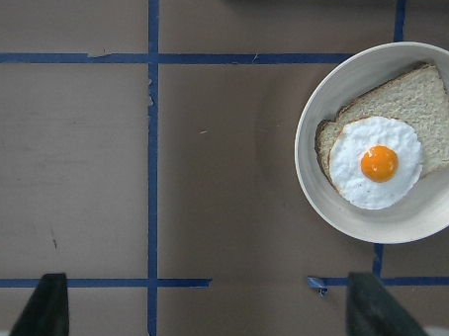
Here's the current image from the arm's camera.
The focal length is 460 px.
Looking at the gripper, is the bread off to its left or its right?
right
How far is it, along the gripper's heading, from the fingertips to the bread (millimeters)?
290
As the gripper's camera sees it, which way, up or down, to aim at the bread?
up
